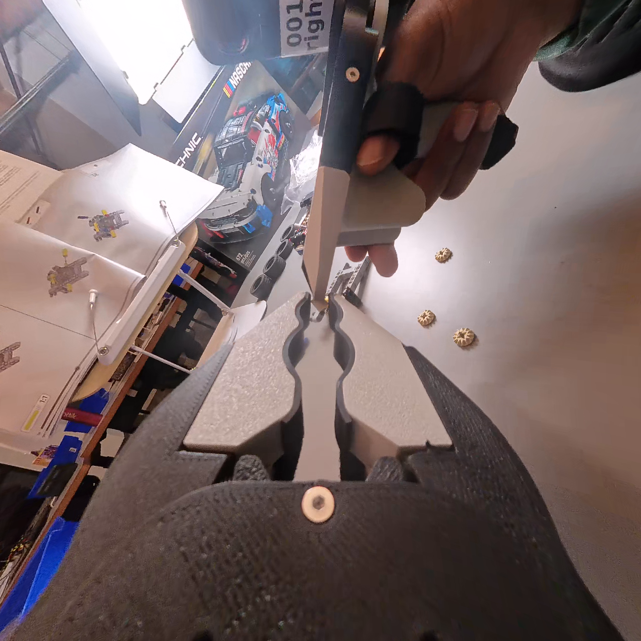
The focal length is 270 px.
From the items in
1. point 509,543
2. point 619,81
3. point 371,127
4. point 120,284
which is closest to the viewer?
point 509,543

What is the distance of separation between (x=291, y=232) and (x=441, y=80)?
41.4 cm

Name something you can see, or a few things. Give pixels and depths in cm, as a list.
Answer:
- set box (249, 166): 60.2 cm

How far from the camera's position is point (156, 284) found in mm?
408

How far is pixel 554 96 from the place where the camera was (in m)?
0.222

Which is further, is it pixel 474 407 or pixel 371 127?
pixel 371 127

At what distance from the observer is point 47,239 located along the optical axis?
37.5 centimetres

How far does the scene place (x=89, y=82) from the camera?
10.968ft

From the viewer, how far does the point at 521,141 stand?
0.225 metres

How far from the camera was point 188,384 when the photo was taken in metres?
0.080

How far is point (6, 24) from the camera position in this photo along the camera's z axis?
8.756 ft

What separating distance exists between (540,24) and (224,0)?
0.159 meters

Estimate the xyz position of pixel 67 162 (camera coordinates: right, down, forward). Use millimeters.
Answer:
(-3311, -2067, 3516)

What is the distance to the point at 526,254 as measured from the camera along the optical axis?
17.6 centimetres

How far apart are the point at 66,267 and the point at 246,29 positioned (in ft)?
1.301

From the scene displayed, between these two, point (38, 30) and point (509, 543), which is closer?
point (509, 543)

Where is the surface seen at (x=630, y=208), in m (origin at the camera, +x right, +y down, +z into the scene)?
(0.168, -0.061, 0.146)

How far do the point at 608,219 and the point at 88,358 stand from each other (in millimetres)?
523
